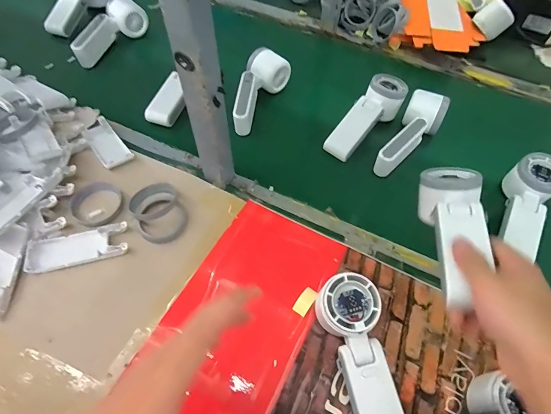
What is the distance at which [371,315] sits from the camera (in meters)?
0.315

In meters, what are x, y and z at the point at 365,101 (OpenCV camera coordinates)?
(0.138, -0.159, 0.506)

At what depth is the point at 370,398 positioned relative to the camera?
11.74 inches

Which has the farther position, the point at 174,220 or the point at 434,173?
the point at 174,220

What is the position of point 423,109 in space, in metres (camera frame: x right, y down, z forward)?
(0.224, -0.147, 0.502)

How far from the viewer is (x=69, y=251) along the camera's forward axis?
0.390 m

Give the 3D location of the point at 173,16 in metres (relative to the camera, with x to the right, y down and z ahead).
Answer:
(-0.083, -0.155, 0.277)

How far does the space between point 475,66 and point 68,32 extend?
790 millimetres

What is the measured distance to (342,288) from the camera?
32.5 cm

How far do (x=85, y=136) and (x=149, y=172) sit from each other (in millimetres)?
129

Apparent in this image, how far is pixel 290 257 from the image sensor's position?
1.311ft

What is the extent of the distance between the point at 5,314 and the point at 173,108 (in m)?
0.334

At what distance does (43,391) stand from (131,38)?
61.3cm

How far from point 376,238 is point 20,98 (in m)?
0.539

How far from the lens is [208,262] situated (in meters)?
0.391

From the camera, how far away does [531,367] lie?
208 millimetres

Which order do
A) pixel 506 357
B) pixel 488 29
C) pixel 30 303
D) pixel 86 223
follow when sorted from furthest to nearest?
pixel 488 29, pixel 86 223, pixel 30 303, pixel 506 357

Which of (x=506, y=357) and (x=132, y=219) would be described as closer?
(x=506, y=357)

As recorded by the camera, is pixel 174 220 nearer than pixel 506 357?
No

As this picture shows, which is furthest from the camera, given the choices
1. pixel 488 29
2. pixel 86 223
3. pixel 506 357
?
pixel 488 29

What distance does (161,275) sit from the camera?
0.402 metres

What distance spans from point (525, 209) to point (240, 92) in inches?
16.88

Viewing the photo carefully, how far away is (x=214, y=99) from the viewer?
0.347 meters
